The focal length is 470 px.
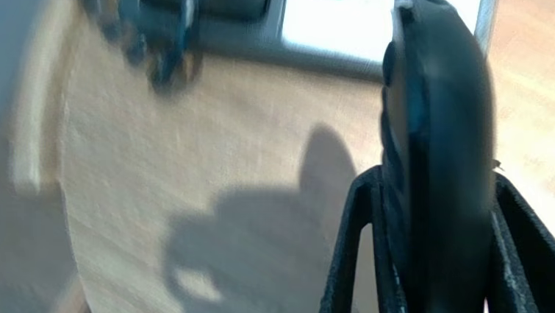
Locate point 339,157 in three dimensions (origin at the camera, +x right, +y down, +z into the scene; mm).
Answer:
(29, 0, 216)

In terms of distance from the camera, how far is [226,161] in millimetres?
222

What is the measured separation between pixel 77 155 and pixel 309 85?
11.1cm

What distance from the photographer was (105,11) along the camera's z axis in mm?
241

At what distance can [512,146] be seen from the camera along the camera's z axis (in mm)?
207

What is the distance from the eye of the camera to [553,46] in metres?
0.21

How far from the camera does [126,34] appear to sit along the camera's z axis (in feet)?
0.78

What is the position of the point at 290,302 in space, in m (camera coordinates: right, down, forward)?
(0.006, 0.065, 0.208)

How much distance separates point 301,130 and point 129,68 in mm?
87

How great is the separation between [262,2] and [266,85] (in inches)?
1.60

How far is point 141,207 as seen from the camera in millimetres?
223

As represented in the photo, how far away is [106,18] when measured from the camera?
24.1 centimetres

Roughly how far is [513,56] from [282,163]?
0.12m

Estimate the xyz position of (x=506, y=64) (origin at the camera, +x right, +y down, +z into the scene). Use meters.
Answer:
(0.108, -0.043, 0.212)

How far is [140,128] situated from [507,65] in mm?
174

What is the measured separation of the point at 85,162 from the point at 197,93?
59 mm

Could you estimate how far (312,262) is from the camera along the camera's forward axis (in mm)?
210

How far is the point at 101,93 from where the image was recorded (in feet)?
0.77
